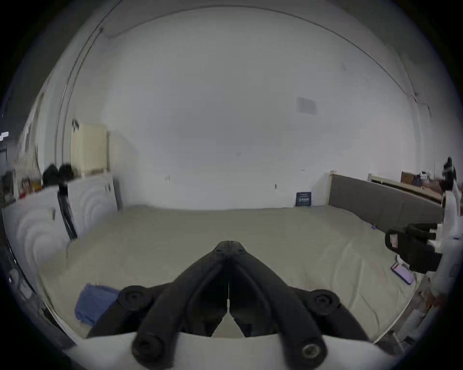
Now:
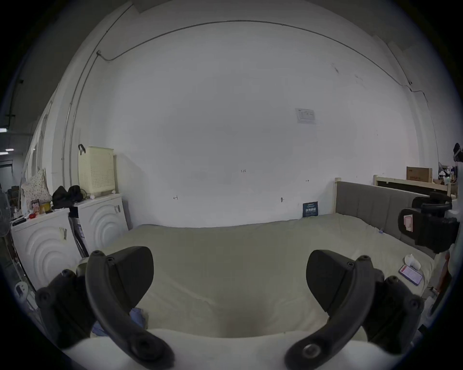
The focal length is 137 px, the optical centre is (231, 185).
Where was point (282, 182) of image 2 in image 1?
[277, 169]
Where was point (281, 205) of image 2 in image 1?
[274, 192]
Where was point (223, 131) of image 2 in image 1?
[221, 113]
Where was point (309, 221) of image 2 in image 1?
[303, 211]
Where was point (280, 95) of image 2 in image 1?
[283, 83]
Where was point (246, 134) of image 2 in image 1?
[245, 117]
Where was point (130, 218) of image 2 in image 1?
[121, 198]
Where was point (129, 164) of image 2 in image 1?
[123, 142]
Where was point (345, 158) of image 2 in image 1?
[342, 153]
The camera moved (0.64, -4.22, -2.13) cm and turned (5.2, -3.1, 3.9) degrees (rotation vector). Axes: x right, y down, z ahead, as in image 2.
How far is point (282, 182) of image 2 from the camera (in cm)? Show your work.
Same point in image 1: (277, 169)
Lens distortion: small
Corrected for the turn = (277, 169) rotated by (-5.2, 3.1, -3.9) degrees = (284, 178)
Disparity in y = 178 - 182 = -4 px, too small to triangulate
Estimated depth ~ 116.9 cm
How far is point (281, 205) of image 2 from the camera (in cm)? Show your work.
Same point in image 1: (274, 192)
Lens distortion: small
Corrected for the turn = (274, 192) rotated by (-5.2, 3.1, -3.9) degrees = (283, 202)
Disparity in y = 202 - 205 = -3 px, too small to triangulate
Estimated depth ~ 118.6 cm
